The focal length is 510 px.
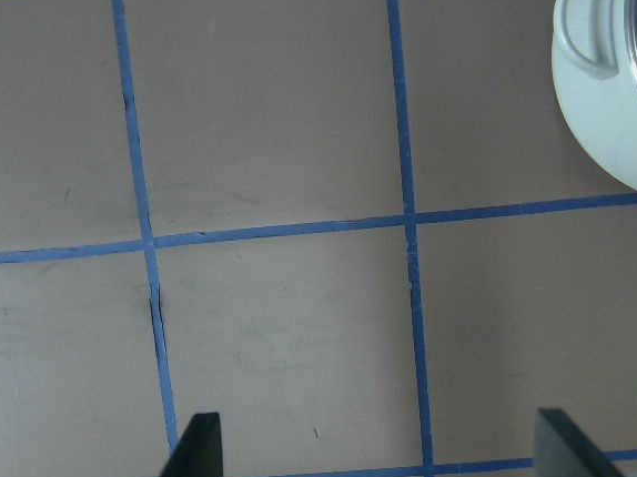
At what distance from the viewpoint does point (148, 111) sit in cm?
46.0

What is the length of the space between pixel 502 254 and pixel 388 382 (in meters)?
0.155

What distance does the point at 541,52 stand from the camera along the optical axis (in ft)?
1.418

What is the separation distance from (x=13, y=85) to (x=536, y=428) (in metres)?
0.501

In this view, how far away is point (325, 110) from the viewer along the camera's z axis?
0.449m

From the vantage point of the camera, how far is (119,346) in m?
0.486

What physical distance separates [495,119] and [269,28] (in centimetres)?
21.2

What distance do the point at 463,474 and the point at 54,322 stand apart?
16.05 inches

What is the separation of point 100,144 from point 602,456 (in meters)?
0.457

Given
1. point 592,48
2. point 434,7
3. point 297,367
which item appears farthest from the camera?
point 297,367

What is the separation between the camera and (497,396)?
467mm

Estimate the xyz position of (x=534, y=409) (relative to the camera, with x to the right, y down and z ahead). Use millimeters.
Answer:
(199, 158, 466)

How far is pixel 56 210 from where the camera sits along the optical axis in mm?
475

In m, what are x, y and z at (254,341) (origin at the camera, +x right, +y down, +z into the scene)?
(-0.059, 0.095, 0.477)

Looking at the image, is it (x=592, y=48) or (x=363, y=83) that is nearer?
(x=592, y=48)

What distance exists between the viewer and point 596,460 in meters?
0.114

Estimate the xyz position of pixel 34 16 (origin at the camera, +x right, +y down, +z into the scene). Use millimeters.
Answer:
(-250, -196, 457)

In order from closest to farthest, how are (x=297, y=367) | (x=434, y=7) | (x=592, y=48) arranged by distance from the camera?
(x=592, y=48) < (x=434, y=7) < (x=297, y=367)

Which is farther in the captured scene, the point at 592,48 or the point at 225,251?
the point at 225,251

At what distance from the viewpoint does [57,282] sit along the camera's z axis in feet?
1.585

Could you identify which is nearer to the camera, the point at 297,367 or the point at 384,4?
the point at 384,4

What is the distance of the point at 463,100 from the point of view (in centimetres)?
44.1

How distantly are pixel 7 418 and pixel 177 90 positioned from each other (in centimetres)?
35.4
